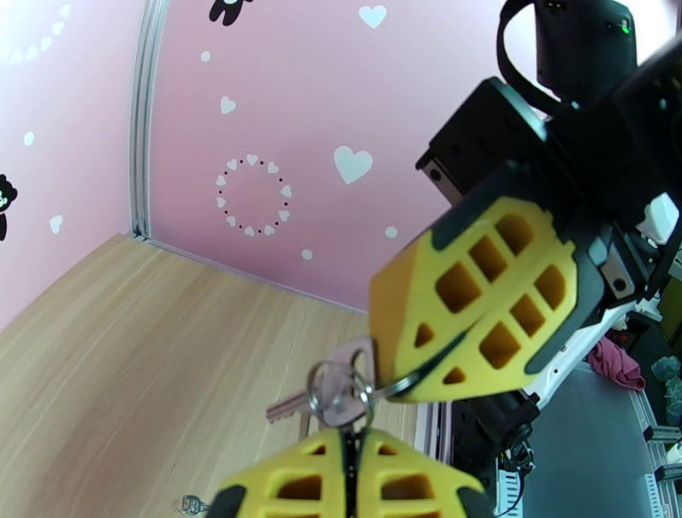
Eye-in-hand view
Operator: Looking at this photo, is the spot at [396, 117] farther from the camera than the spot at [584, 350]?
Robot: Yep
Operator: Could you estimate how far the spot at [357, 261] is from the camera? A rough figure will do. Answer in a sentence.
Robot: The spot at [357, 261] sits about 0.71m away.
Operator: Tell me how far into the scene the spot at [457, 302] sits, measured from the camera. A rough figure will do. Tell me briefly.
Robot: 0.09m from the camera.
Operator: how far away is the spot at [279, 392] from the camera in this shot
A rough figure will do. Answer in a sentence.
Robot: It's 0.47m away.
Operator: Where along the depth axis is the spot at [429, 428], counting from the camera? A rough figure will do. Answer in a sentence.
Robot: The depth is 0.47m.
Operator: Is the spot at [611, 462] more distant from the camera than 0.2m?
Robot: Yep
